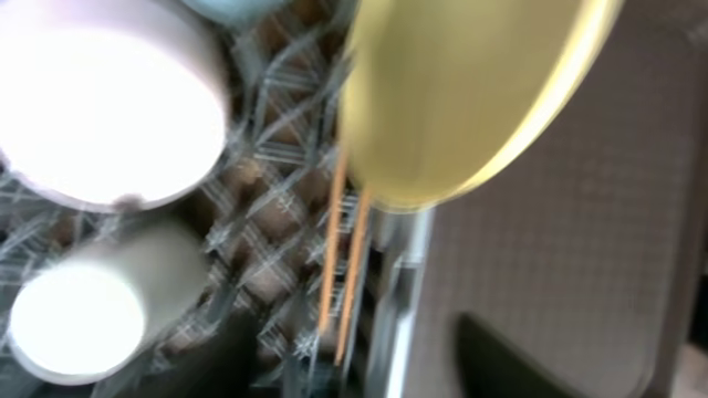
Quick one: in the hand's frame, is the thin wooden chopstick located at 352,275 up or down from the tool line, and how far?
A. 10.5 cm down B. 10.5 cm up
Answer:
A
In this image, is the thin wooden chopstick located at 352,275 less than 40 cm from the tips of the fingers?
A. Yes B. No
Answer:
A
